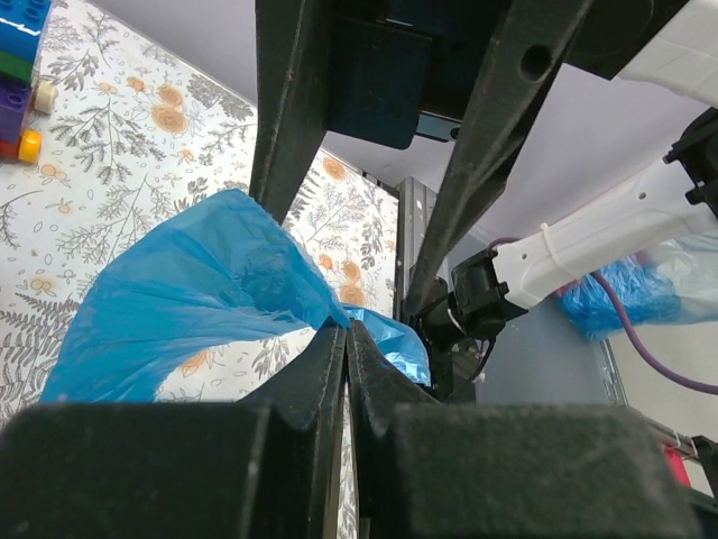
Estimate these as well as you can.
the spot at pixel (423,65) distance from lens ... 6.3 inches
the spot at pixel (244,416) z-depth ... 1.3 inches
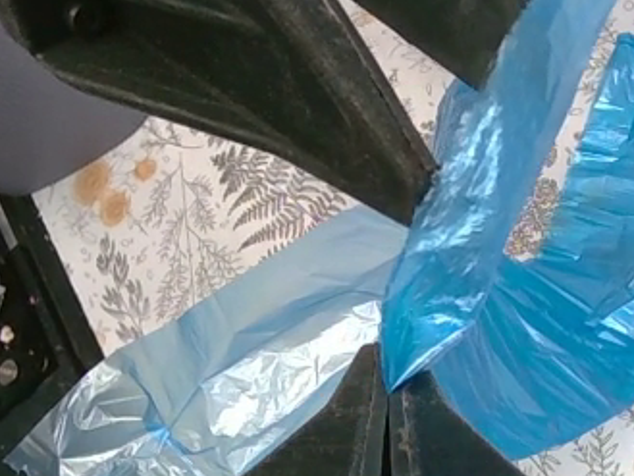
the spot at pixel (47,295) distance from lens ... 24.3 inches
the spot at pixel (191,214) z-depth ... 22.1 inches
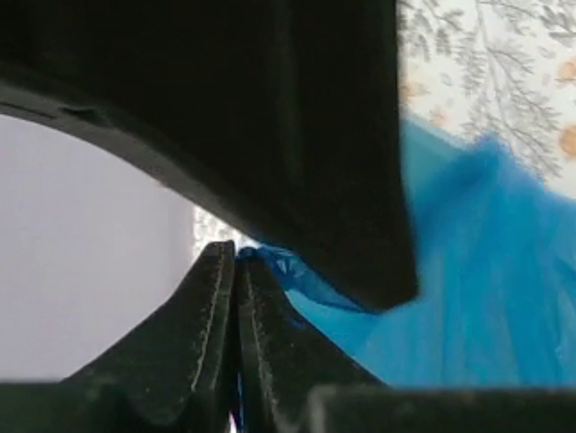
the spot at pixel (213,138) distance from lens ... 5.0 inches
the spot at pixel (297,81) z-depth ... 5.2 inches
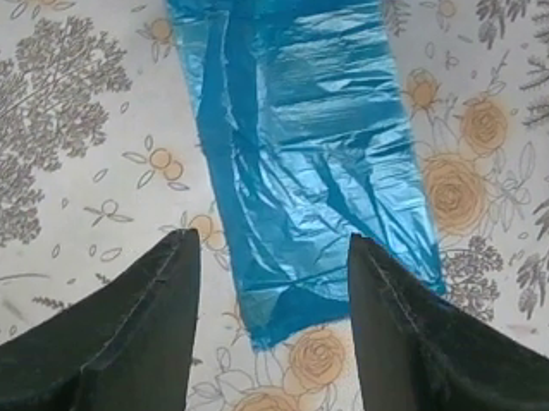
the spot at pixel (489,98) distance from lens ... 13.9 inches
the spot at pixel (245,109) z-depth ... 12.5 inches
